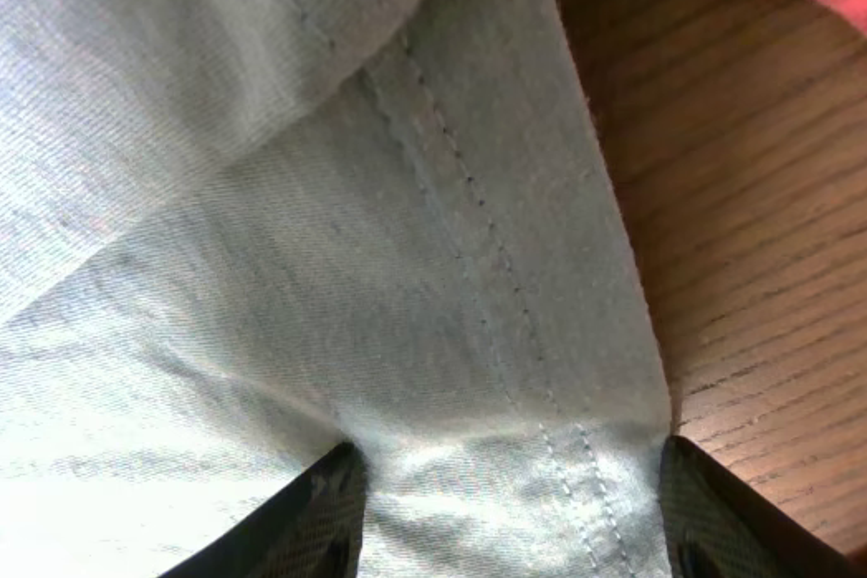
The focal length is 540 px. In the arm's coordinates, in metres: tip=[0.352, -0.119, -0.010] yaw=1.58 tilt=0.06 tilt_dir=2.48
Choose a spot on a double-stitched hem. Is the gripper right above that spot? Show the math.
Double-stitched hem: pixel (513, 325)
Going straight down, the gripper lands at: (507, 484)
Gap right in the image ≈ 0.000 m
Gap up in the image ≈ 0.032 m
Image right, in the arm's axes = (cos(yaw), sin(yaw)) = (cos(1.58), sin(1.58)) = (-0.009, 1.000)
Image up, in the arm's axes = (-sin(yaw), cos(yaw)) = (-1.000, -0.009)
Move = gap right · image right + gap up · image up = 0.000 · (-0.009, 1.000) + 0.032 · (-1.000, -0.009) = (-0.032, 0.000) m
New position = tip + move = (0.352, -0.119) + (-0.032, 0.000) = (0.320, -0.119) m
Length of the move = √((-0.032)² + 0.000²) = 0.032 m
Lined up (within 0.02 m)? 0.032 ≥ 0.02, so no
